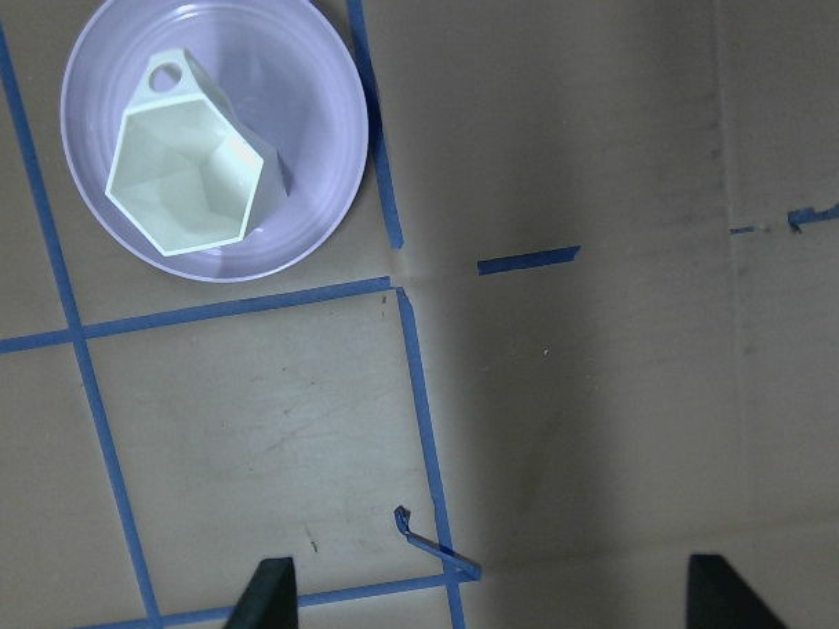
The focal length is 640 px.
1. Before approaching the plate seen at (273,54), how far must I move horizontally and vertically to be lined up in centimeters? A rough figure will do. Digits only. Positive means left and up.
(13, 21)
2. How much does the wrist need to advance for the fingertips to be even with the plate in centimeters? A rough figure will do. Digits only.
29
